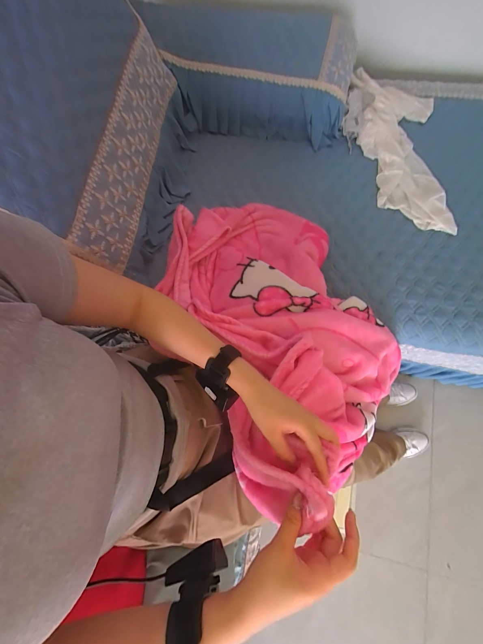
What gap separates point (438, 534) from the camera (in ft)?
2.835

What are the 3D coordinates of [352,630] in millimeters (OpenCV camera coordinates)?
(346, 965, 816)

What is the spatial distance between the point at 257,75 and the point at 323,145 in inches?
11.15

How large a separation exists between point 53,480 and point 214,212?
69.3 cm

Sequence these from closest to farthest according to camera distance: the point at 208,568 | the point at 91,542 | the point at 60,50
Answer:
the point at 91,542, the point at 208,568, the point at 60,50

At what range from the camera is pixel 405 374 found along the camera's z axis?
38.52 inches

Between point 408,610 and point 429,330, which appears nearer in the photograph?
point 429,330

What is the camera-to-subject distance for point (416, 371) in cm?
93.3

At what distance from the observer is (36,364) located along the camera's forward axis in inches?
6.99

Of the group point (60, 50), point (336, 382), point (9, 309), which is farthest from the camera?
point (60, 50)

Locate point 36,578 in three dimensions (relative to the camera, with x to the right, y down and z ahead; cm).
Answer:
(-12.6, 15.8, 16.1)

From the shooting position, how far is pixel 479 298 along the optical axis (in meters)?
0.684

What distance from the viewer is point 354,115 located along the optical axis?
2.764ft

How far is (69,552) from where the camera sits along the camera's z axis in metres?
0.179

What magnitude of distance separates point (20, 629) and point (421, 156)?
3.980 feet

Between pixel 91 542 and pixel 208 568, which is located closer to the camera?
pixel 91 542

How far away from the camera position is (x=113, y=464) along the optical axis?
22.6cm

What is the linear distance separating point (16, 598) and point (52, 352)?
0.144 meters

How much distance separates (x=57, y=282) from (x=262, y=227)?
0.630 metres

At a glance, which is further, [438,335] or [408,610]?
[408,610]

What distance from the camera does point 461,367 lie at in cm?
79.7

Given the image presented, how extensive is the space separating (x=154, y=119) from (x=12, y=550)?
97.2 cm

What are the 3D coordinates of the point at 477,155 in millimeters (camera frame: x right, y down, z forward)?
(752, -529, 829)
